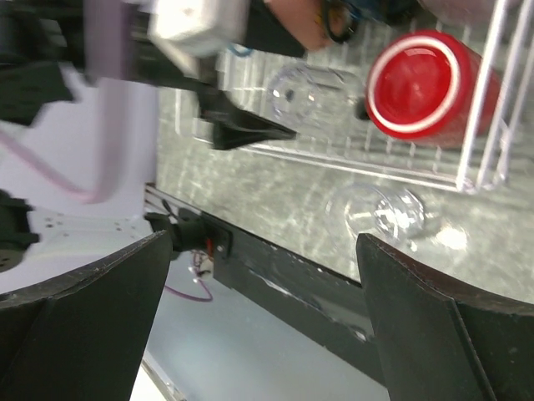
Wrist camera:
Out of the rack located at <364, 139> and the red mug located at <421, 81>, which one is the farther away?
The rack, I'd say.
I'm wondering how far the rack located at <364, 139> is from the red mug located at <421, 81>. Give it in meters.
About 0.181 m, straight-line.
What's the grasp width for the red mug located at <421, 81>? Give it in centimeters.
8.0 cm, roughly.
